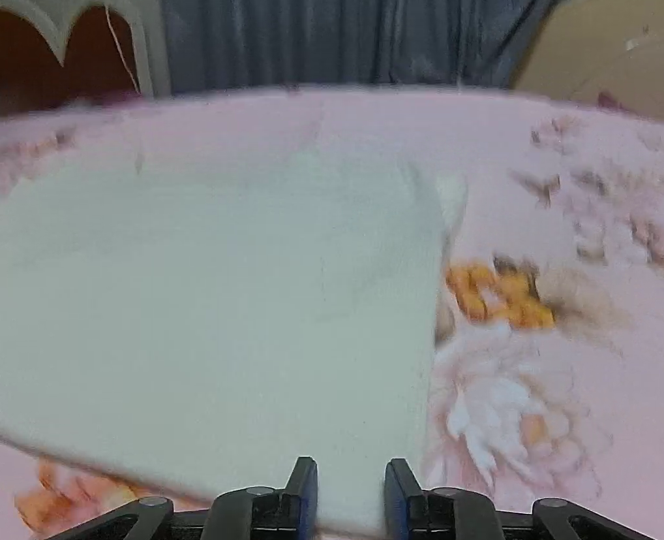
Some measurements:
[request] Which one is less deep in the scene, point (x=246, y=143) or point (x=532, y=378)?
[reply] Point (x=532, y=378).
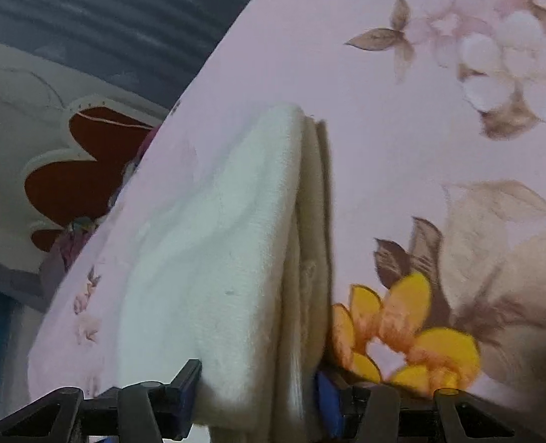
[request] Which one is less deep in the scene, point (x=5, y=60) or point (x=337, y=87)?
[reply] Point (x=337, y=87).
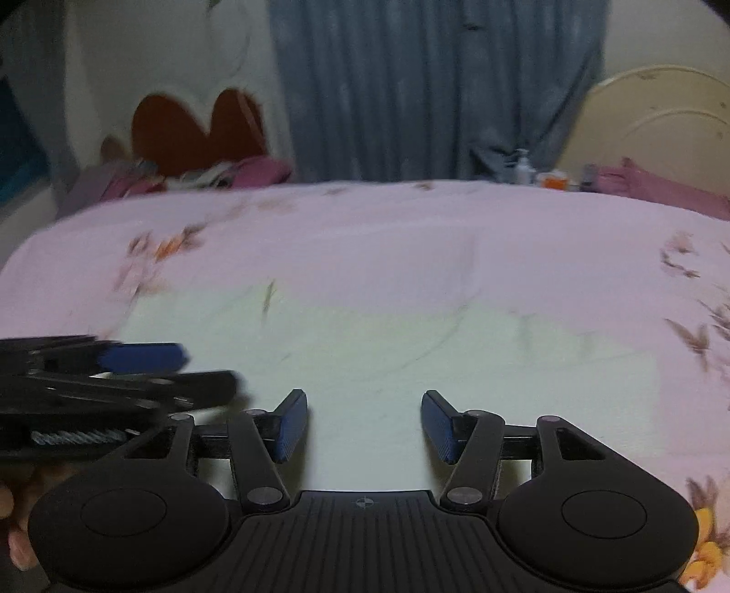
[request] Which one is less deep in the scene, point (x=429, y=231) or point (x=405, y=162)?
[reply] Point (x=429, y=231).
